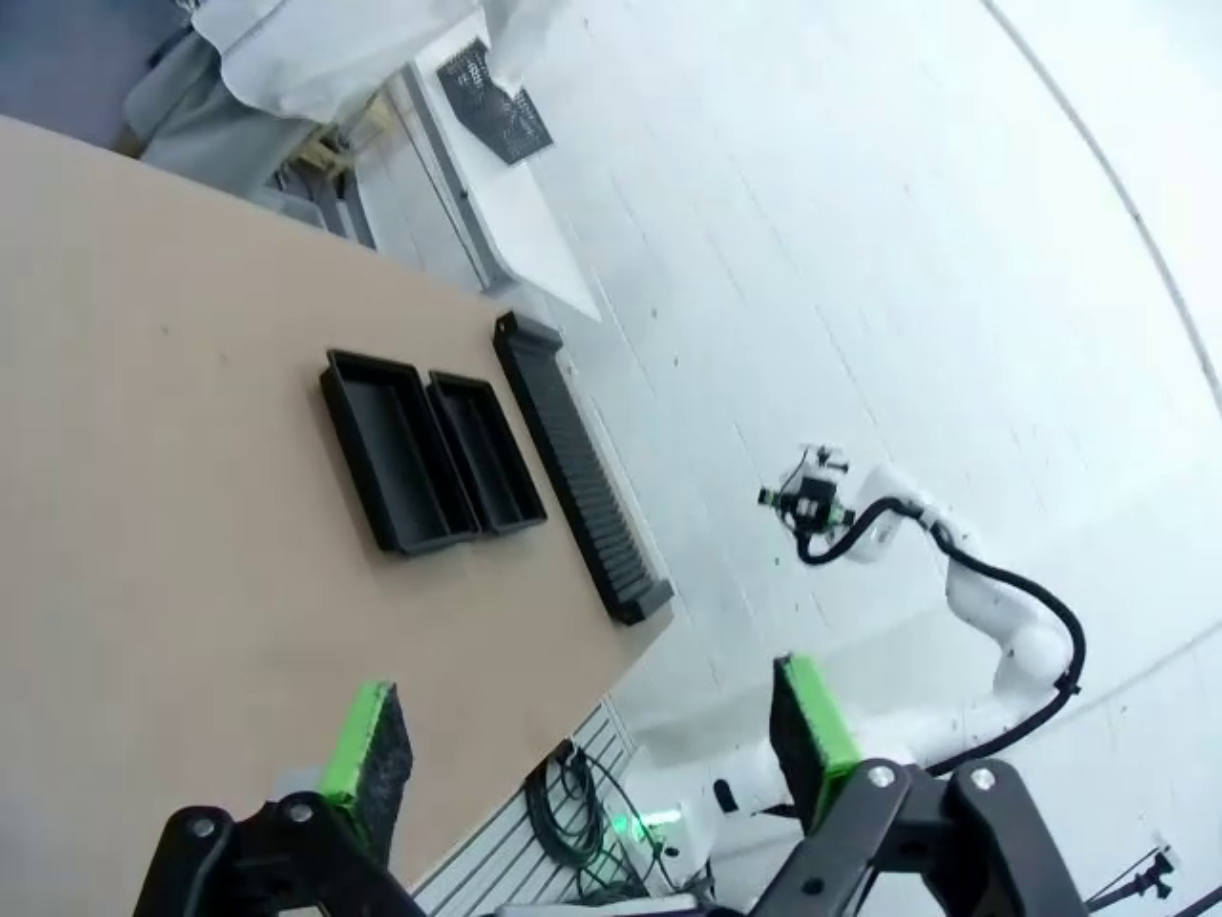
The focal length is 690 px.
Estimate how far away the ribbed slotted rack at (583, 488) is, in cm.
98.0
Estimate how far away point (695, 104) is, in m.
2.15
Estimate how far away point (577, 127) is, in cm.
227.5
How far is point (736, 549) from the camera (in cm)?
208.4
